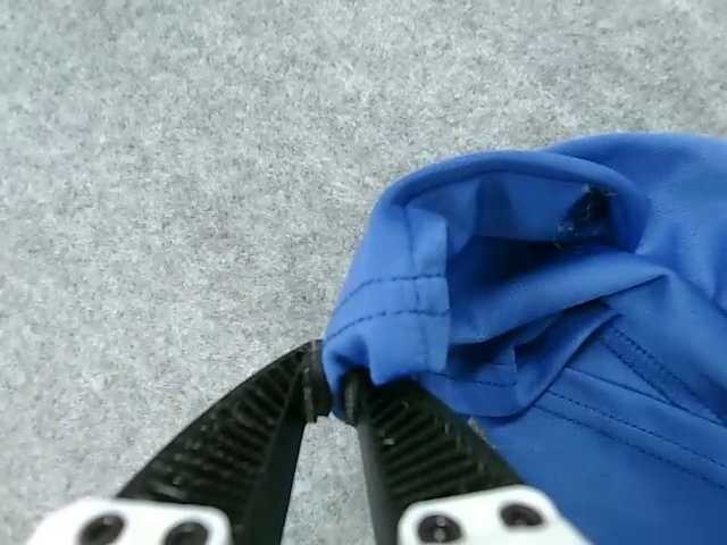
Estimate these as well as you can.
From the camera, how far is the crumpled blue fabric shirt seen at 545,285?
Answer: 15.8 centimeters
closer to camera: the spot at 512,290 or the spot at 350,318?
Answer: the spot at 350,318
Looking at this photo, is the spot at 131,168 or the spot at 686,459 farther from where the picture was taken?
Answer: the spot at 131,168
